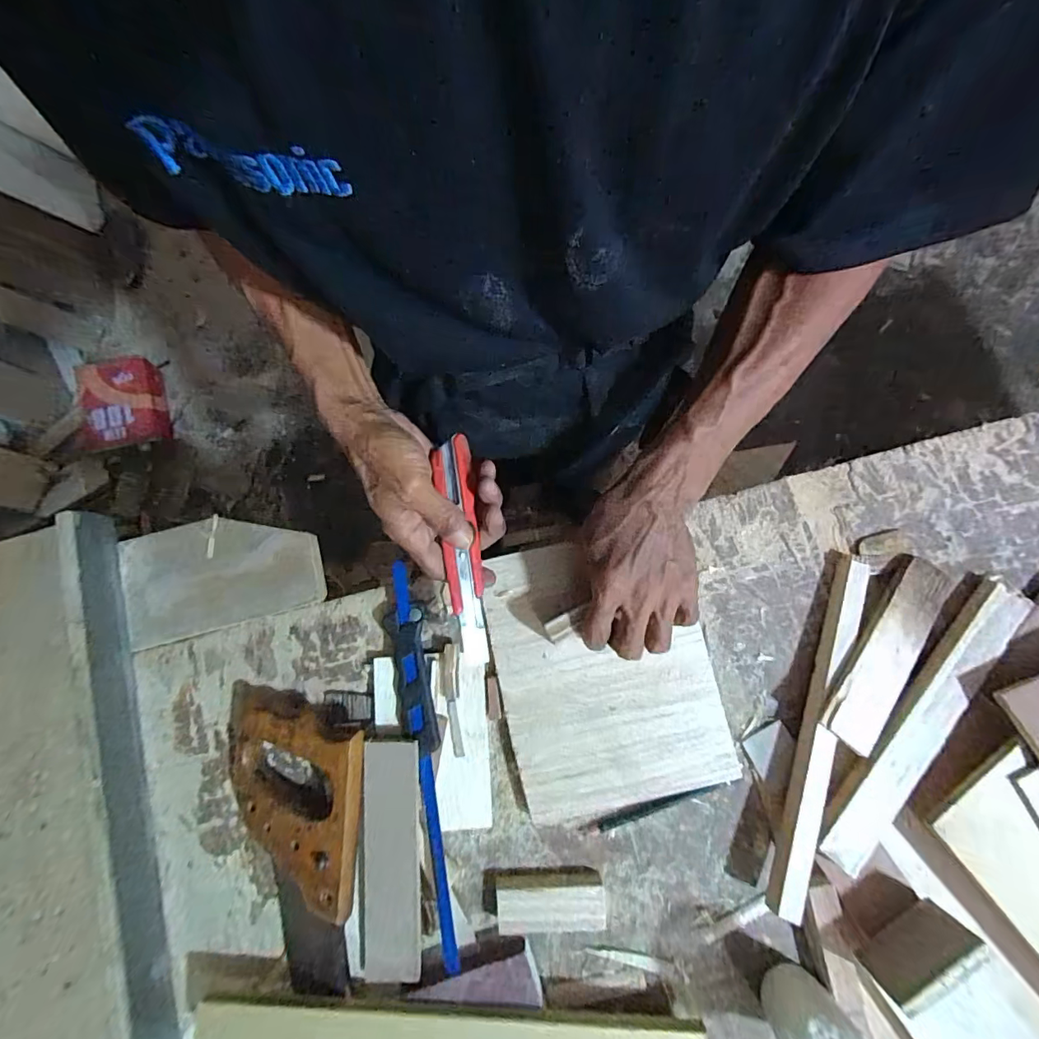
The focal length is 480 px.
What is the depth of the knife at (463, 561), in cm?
36.3
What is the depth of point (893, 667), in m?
0.383
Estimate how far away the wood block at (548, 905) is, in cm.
36.8
